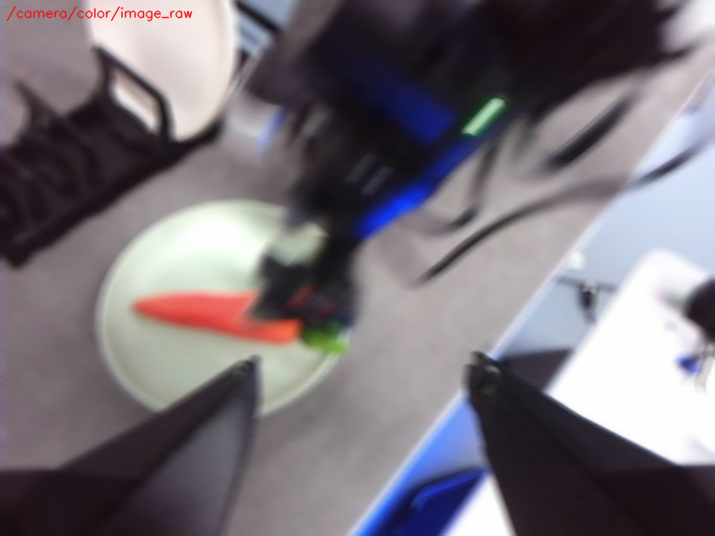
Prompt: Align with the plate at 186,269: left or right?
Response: left

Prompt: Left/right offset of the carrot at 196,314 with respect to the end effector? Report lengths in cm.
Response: Close to 14 cm to the left.

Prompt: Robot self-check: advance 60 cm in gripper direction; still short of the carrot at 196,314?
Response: no

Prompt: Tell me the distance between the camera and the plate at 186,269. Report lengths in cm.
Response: Around 44 cm.

